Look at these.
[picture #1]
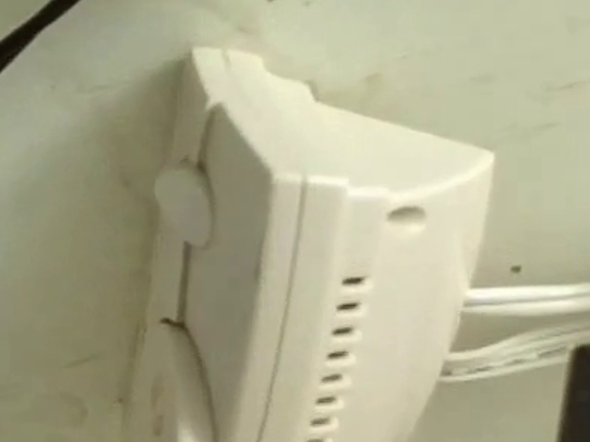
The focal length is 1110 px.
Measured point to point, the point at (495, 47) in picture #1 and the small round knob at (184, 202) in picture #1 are 0.08 m apart.
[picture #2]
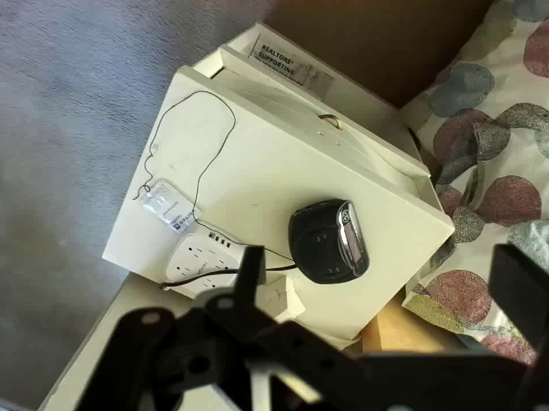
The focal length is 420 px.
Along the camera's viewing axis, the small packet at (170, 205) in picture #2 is 0.66 m out.
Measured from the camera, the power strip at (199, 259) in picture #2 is 0.65 m away.
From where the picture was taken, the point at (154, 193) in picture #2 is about 0.65 m away.
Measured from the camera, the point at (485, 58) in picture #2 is 0.85 m away.
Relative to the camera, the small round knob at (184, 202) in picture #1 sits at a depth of 0.22 m.
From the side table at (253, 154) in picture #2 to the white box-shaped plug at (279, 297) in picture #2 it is 0.23 m.
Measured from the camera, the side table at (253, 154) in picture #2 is 0.60 m away.
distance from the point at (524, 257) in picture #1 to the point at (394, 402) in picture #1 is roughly 0.06 m
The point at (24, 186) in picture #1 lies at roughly 0.26 m from the camera.
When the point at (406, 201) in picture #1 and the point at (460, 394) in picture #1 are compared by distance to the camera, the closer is the point at (406, 201) in picture #1.
